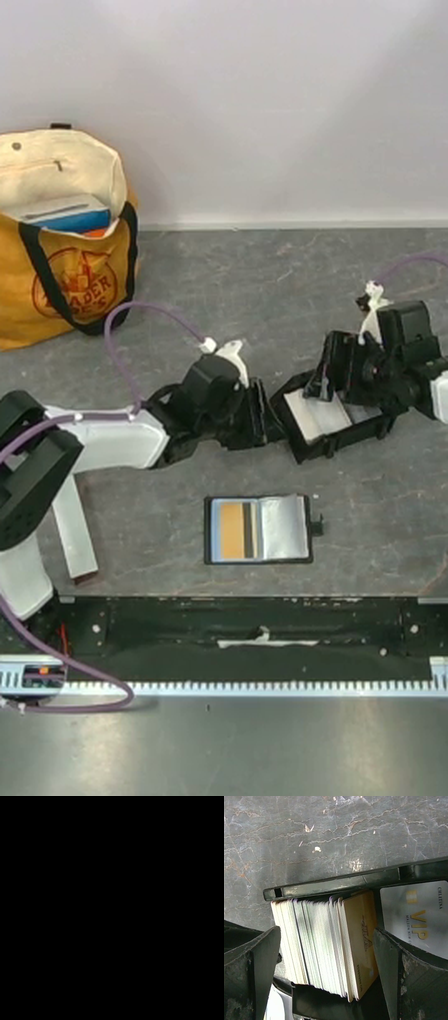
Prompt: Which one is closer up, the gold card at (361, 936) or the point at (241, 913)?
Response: gold card at (361, 936)

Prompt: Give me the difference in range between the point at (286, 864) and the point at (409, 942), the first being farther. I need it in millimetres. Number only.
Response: 54

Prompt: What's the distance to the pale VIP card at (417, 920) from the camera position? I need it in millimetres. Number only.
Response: 163

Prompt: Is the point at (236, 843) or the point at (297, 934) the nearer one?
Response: point at (297, 934)

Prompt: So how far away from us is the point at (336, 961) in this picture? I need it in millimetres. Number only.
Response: 154

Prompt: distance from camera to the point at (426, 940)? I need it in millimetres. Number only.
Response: 163

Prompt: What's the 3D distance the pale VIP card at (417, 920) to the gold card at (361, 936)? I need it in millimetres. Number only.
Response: 52

